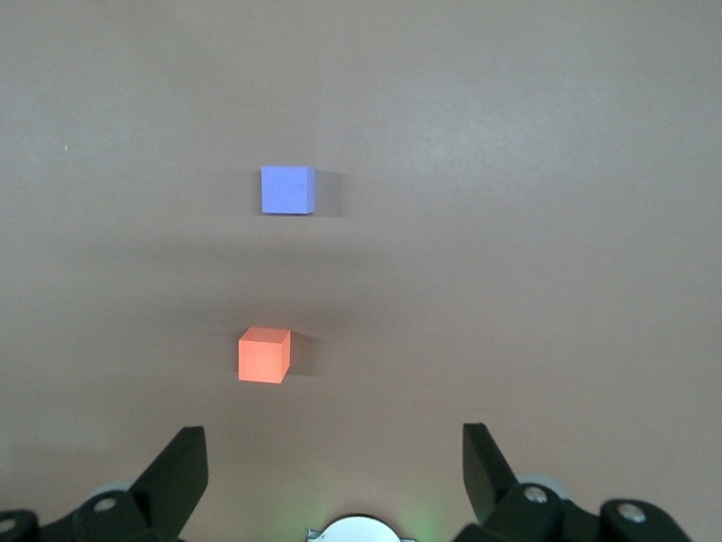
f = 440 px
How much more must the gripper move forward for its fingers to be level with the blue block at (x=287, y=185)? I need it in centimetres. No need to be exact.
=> Something like 41 centimetres.
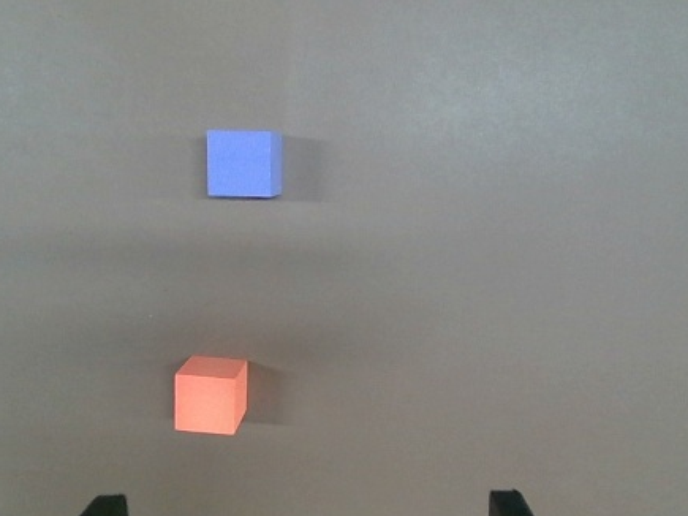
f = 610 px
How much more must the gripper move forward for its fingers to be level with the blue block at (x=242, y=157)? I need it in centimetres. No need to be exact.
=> Something like 41 centimetres.
